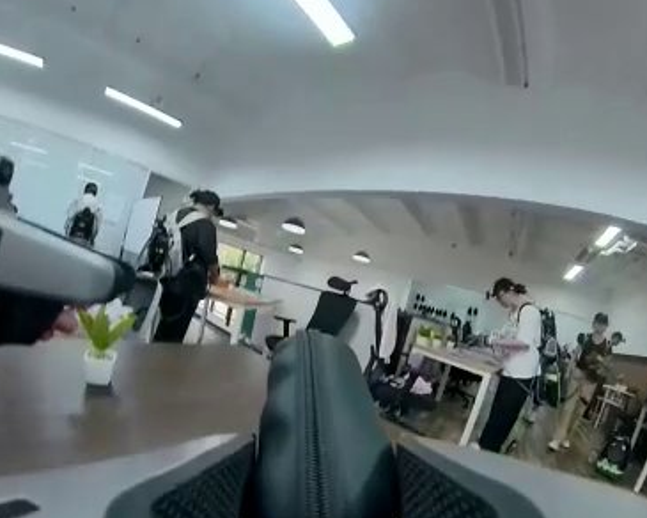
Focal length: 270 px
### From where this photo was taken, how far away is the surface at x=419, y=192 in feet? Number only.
8.2

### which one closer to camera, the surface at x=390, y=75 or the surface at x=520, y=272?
surface at x=390, y=75

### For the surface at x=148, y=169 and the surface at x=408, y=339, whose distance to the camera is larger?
surface at x=148, y=169

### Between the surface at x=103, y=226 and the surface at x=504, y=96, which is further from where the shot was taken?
surface at x=103, y=226

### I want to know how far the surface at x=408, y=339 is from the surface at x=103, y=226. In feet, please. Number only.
16.3

